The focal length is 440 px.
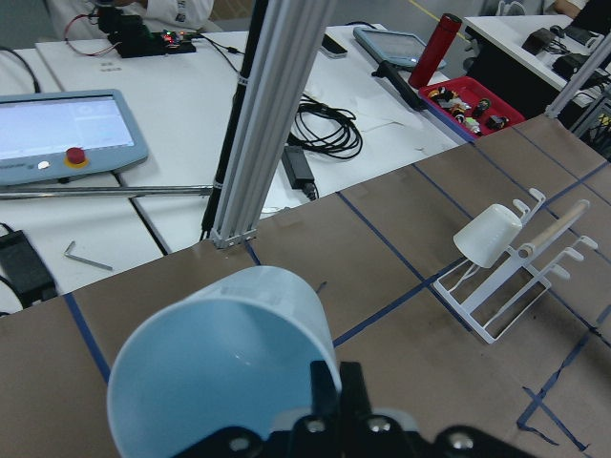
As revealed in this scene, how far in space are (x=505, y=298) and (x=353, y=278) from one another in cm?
29.3

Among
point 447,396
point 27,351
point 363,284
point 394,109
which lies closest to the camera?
point 27,351

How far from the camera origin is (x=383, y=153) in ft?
3.674

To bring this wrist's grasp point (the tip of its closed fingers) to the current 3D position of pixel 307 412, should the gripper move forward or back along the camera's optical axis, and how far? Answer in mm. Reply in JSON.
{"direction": "back", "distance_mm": 32}

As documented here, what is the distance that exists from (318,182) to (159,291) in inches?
18.62

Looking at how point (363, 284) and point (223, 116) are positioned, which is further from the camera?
point (223, 116)

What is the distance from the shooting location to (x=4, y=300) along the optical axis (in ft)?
1.916

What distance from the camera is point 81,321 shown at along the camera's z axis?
53.6 cm

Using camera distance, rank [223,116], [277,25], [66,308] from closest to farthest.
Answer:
[277,25], [66,308], [223,116]

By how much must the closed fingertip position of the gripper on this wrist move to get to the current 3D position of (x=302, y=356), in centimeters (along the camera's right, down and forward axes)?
(-1.5, 0.2, 5.0)

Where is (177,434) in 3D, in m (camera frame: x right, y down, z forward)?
(-0.048, 0.074, 0.161)

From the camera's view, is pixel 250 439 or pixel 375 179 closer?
pixel 250 439

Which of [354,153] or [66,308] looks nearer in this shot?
[66,308]

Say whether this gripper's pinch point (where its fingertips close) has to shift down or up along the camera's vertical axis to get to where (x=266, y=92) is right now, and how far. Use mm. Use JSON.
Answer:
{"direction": "up", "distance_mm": 206}

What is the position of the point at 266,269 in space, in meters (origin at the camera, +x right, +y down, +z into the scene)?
(-0.019, 0.018, 0.204)

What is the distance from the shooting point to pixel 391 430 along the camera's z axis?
0.368ft

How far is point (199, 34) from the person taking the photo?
1.209 meters

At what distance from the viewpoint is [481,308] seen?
75.7 centimetres

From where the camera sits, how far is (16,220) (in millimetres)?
680

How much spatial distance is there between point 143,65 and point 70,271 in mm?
603

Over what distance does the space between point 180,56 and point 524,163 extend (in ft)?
3.032

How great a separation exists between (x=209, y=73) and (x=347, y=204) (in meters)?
0.551

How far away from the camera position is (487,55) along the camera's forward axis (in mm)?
2110

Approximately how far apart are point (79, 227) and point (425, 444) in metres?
0.714

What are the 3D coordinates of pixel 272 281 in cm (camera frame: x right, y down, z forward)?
(-1.4, 2.1, 18.0)

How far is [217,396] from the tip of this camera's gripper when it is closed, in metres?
0.057

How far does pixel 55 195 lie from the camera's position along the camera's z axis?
2.323 feet
